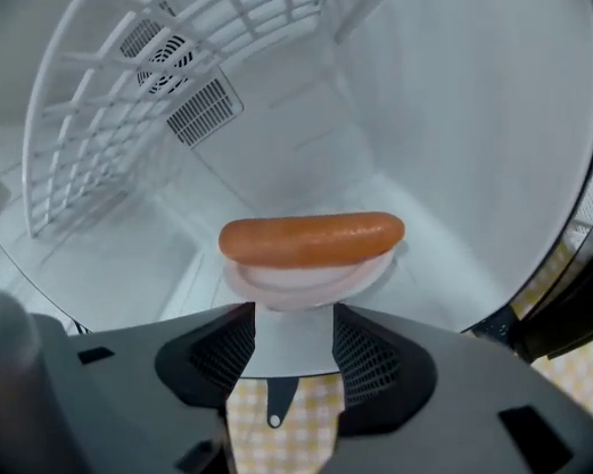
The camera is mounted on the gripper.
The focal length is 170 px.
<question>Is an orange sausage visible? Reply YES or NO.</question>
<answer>YES</answer>
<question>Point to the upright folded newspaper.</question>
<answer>I don't see any upright folded newspaper in this image.</answer>
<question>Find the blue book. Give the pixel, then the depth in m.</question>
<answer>I don't see a blue book.</answer>
